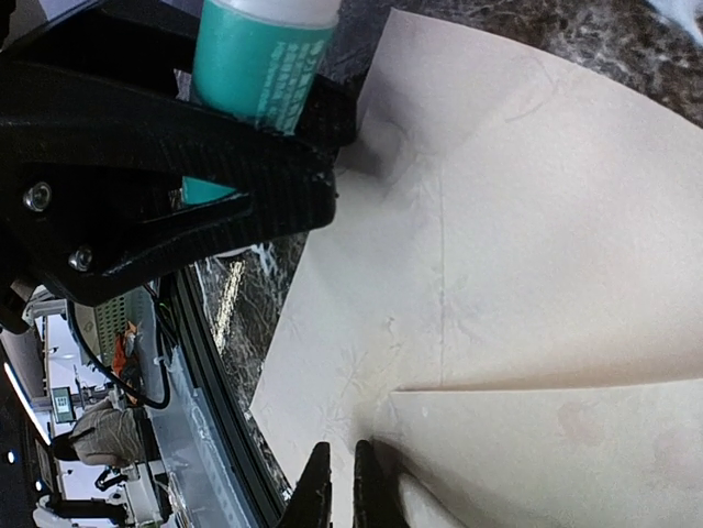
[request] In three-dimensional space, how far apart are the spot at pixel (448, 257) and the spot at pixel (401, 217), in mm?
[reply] Roughly 15 millimetres
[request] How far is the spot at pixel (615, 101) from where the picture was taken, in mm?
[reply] Roughly 42 millimetres
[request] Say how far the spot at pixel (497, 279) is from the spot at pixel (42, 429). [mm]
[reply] Roughly 3777 millimetres
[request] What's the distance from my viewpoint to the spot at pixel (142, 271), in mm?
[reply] Roughly 82 millimetres
